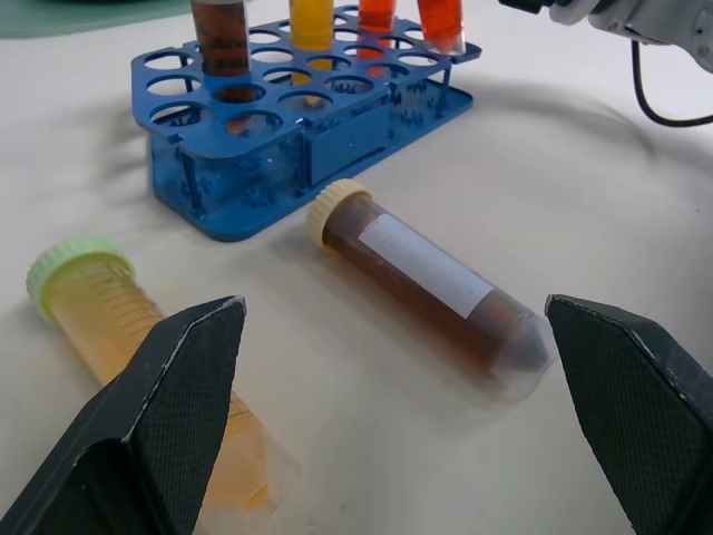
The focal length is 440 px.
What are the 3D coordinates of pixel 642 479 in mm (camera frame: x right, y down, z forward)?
(44, 33, 68)

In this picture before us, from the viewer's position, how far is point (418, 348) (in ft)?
0.587

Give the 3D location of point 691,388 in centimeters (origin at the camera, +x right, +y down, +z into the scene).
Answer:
(4.7, 1.7, 6.1)

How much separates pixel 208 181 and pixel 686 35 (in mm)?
308

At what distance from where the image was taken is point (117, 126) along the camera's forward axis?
295 millimetres

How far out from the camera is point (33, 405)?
153mm

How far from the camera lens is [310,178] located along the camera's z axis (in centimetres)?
23.7

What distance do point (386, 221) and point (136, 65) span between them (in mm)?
181

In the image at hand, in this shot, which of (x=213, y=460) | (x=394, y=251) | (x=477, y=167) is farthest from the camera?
(x=477, y=167)

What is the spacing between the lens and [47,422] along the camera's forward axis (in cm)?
14.8

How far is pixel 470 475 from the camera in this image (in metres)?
0.143

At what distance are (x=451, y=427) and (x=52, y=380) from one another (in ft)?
0.482

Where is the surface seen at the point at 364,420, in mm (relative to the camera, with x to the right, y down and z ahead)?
(2, 53, 155)

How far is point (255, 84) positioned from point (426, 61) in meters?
0.147

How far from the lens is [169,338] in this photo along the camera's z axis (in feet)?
0.238

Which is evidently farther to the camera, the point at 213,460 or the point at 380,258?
the point at 380,258

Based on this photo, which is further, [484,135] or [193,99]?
[484,135]

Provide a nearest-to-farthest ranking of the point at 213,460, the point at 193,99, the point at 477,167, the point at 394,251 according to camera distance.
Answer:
the point at 213,460 < the point at 394,251 < the point at 193,99 < the point at 477,167

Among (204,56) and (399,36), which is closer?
(204,56)

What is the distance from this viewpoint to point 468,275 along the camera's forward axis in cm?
16.4

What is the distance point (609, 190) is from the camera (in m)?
0.268

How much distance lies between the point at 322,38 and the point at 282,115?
104mm

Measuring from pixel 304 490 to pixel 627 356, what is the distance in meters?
0.105
